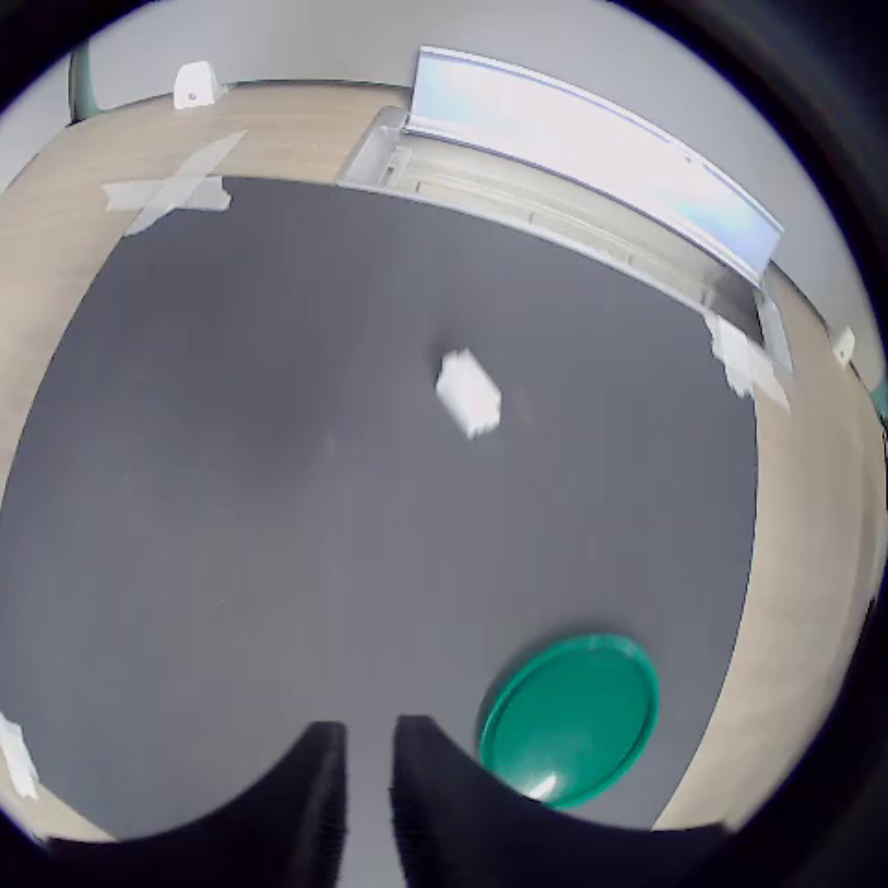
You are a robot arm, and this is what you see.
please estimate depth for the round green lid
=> About 17.7 centimeters.
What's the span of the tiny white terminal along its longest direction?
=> About 3.3 centimeters.
